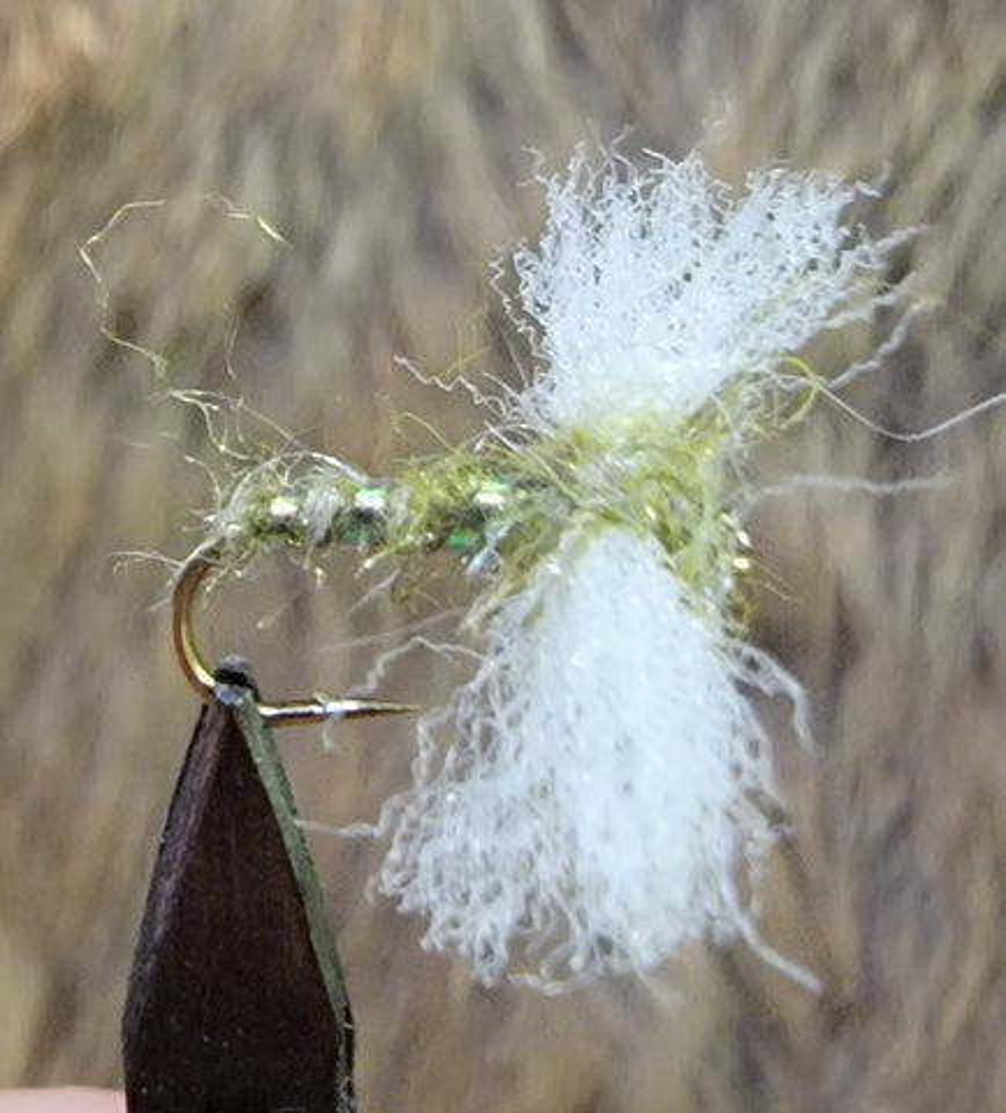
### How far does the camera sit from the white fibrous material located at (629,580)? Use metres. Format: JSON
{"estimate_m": 0.034}

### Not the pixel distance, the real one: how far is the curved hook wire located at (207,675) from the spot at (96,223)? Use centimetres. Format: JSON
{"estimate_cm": 1.1}

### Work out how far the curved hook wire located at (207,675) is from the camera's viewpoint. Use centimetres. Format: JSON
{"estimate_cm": 3.6}

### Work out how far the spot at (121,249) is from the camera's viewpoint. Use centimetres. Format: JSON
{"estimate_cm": 4.2}

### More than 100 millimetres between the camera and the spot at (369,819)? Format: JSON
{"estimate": false}

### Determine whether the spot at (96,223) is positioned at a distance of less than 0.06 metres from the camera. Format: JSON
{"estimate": true}

